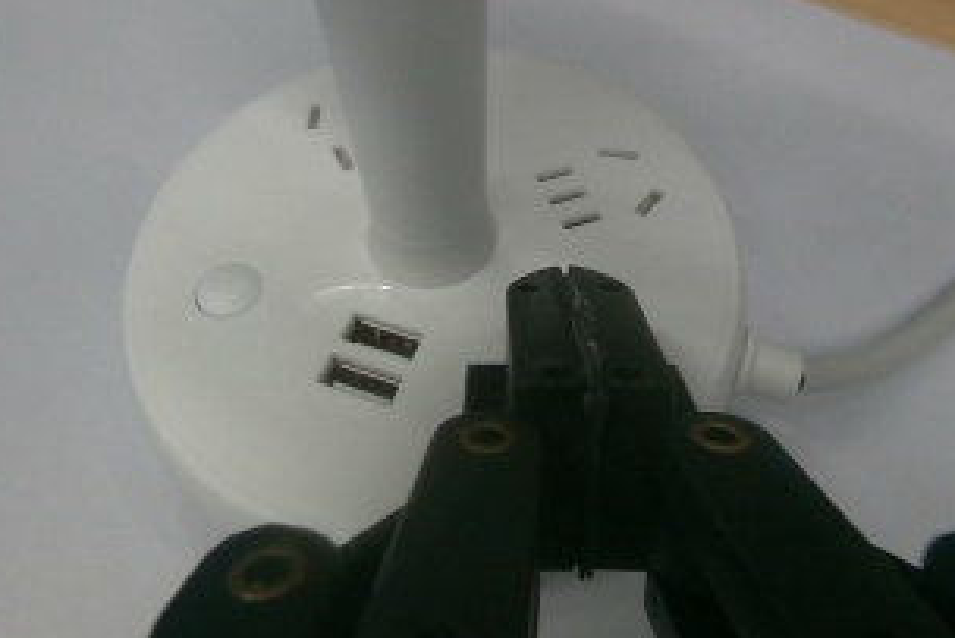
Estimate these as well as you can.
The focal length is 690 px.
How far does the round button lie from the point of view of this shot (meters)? 0.123 metres
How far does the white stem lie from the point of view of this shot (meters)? 0.091 metres
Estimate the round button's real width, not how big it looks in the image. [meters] 0.012 metres
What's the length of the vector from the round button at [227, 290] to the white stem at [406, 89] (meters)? 0.055 metres
